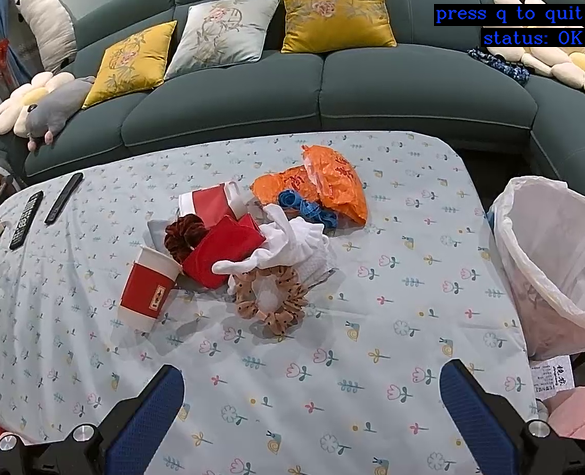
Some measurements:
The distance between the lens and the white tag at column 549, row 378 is 40.7 cm.
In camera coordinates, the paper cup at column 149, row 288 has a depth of 31.6 cm.
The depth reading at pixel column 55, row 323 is 36.9 cm.
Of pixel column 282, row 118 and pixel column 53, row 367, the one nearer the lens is pixel column 53, row 367.
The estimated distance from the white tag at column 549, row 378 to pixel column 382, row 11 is 129.5 cm.
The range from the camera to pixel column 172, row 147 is 100.0 cm.
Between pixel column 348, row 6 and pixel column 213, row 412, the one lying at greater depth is pixel column 348, row 6.
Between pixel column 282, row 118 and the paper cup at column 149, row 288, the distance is 73.5 cm.
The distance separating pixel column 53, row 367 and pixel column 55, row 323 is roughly 7.5 cm.
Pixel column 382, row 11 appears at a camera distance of 97.9 cm.
